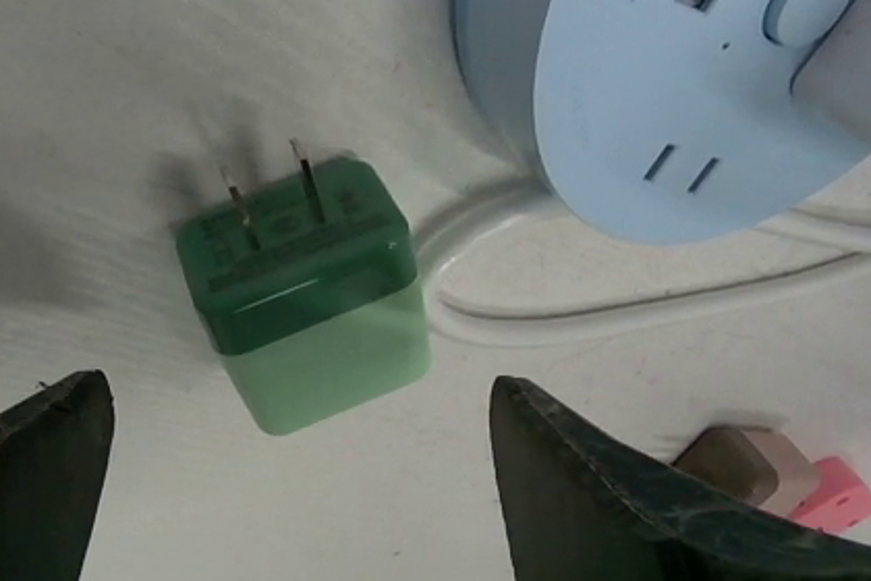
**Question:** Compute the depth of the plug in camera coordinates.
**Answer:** 0.143 metres.

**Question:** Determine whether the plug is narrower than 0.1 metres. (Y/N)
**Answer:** Y.

